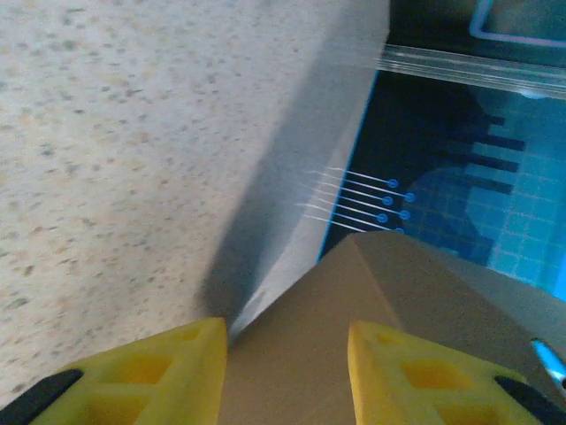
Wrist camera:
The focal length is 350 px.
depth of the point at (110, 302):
0.162m
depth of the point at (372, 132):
0.722m
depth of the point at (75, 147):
0.123m
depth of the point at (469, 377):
0.062m
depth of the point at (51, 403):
0.055m
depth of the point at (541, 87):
0.629m
